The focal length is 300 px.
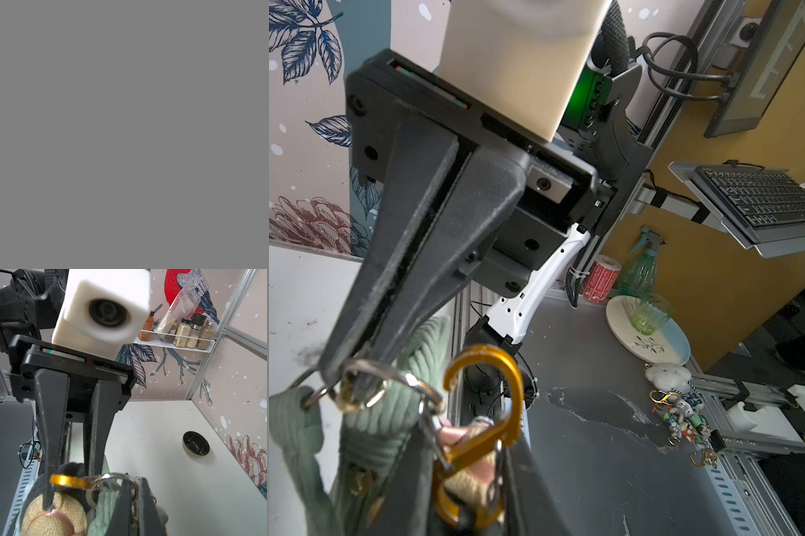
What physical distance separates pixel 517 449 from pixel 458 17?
0.127 meters

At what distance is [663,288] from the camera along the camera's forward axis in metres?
1.037

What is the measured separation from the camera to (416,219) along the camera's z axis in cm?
8.8

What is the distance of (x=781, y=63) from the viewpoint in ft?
1.956

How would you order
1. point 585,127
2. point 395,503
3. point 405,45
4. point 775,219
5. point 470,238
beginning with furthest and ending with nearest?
point 775,219 > point 405,45 > point 585,127 > point 470,238 > point 395,503

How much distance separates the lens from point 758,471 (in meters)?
0.680

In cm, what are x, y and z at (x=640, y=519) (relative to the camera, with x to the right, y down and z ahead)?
(14.9, 36.2, 51.7)

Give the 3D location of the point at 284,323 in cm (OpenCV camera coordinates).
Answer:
(-47.4, 9.9, 48.0)

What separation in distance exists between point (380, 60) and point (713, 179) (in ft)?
1.885

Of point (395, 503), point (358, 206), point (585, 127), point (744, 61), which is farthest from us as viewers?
point (358, 206)

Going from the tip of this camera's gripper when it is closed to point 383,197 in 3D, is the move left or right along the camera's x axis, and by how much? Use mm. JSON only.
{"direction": "left", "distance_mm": 27}

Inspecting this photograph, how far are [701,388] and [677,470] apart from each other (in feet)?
0.693

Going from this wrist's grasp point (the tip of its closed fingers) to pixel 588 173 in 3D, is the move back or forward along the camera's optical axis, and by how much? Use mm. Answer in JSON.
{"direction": "forward", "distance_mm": 36}

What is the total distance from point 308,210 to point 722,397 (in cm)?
104.8

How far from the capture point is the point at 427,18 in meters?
0.474

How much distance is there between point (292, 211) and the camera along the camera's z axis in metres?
0.622

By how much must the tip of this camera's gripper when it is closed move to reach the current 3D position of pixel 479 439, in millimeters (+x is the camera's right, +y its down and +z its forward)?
(5, -5, -14)

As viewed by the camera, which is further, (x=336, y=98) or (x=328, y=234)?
(x=328, y=234)

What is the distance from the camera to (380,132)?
0.110 metres

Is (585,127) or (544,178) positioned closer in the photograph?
(544,178)

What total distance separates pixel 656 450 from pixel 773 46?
0.617 meters

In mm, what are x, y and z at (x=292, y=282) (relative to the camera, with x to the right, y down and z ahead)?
(-519, 29, 543)

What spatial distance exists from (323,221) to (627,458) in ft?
2.631

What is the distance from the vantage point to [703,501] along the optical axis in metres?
0.587

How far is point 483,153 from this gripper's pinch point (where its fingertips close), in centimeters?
8.6

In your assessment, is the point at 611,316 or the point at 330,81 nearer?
the point at 330,81

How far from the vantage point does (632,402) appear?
0.673 metres
